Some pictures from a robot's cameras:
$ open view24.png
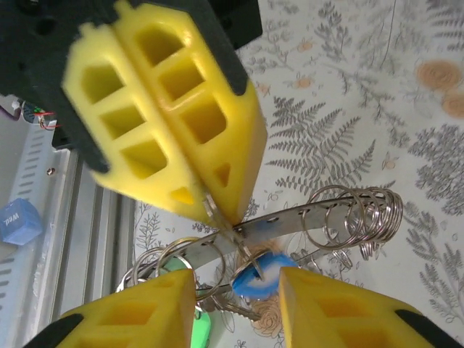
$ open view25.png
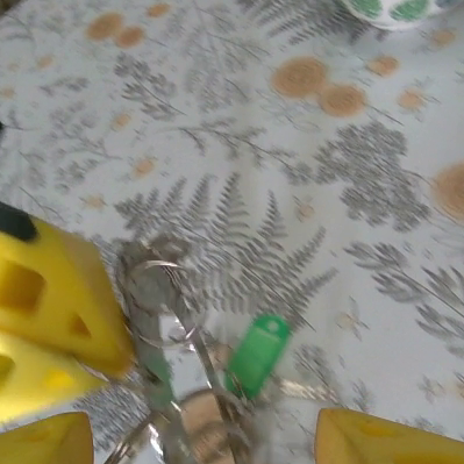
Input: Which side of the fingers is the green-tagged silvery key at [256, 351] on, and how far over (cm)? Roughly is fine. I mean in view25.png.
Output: right: 3 cm
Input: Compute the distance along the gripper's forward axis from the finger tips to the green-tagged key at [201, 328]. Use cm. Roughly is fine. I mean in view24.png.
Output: 7 cm
